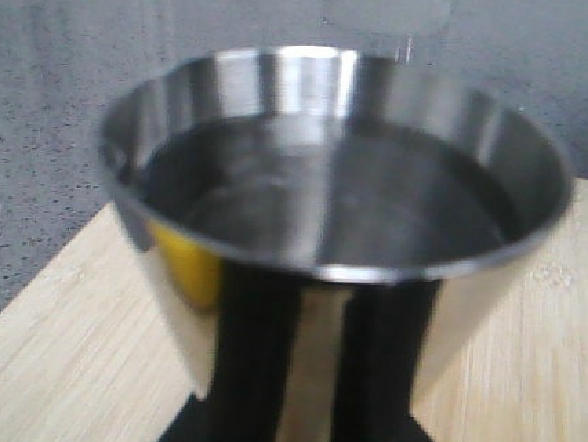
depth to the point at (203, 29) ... 535 millimetres
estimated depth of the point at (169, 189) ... 93 millimetres
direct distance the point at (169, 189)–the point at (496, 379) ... 171 millimetres
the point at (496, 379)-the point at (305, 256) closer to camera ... the point at (305, 256)
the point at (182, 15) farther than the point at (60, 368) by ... 335 millimetres
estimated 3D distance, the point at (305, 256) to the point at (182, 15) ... 490 millimetres
